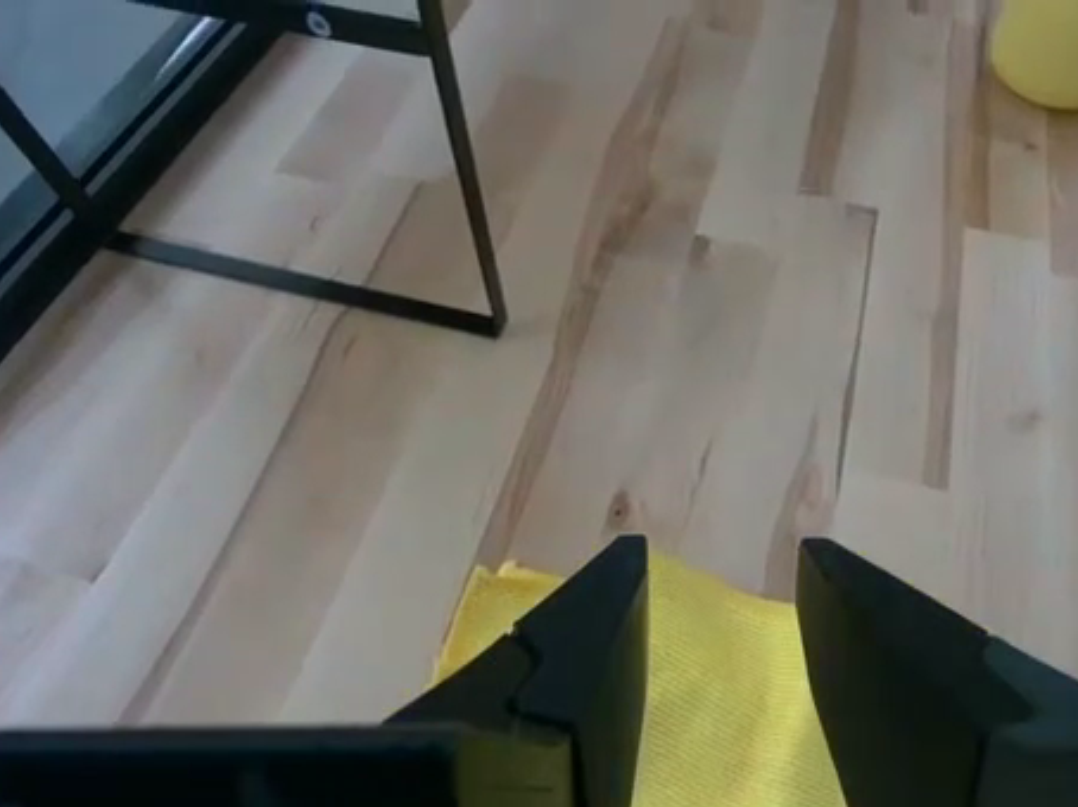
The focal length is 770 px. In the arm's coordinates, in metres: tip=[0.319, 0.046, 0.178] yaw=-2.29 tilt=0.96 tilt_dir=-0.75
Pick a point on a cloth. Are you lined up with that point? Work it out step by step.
Cloth: at (734, 793)
Where the gripper would land if lowered vertically: (667, 790)
Error right in the image ~ 0.021 m
Error up in the image ~ 0.000 m
Image right, in the arm's axes = (cos(yaw), sin(yaw)) = (cos(-2.29), sin(-2.29)) = (-0.659, -0.752)
Image up, in the arm's axes = (-sin(yaw), cos(yaw)) = (0.752, -0.659)
Move = error right * image right + error up * image up = 0.021 * (-0.659, -0.752) + 0.000 * (0.752, -0.659) = (-0.014, -0.016) m
Goal = tip + move = (0.319, 0.046) + (-0.014, -0.016) = (0.305, 0.030) m
Distance to move = sqrt((-0.014)**2 + (-0.016)**2) = 0.021 m
Lined up (within 0.02 m)? 0.021 >= 0.02, so no
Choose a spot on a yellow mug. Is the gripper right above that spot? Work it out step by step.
Yellow mug: at (1072, 46)
Where the gripper would land if lowered vertically: (667, 790)
Error right in the image ~ 0.220 m
Error up in the image ~ 0.365 m
Image right, in the arm's axes = (cos(yaw), sin(yaw)) = (cos(-2.29), sin(-2.29)) = (-0.659, -0.752)
Image up, in the arm's axes = (-sin(yaw), cos(yaw)) = (0.752, -0.659)
Move = error right * image right + error up * image up = 0.220 * (-0.659, -0.752) + 0.365 * (0.752, -0.659) = (0.130, -0.406) m
Goal = tip + move = (0.319, 0.046) + (0.130, -0.406) = (0.449, -0.360) m
Distance to move = sqrt(0.130**2 + (-0.406)**2) = 0.426 m
Lined up (within 0.02 m)? 0.426 >= 0.02, so no
